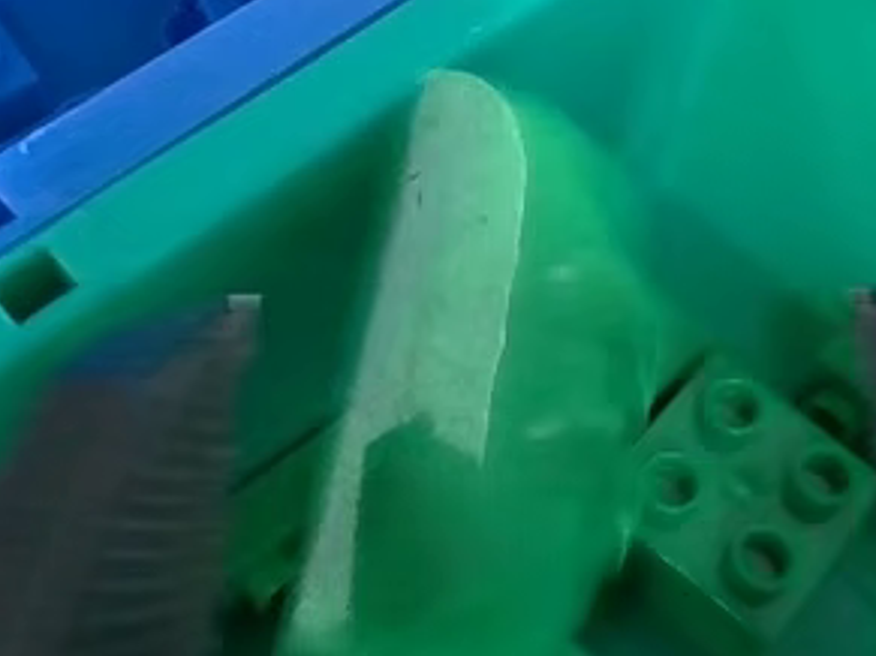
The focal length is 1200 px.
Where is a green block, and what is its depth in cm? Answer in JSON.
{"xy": [757, 504], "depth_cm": 16.5}
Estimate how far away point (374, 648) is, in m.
0.121
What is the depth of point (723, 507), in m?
0.165
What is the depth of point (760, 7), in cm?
17.4
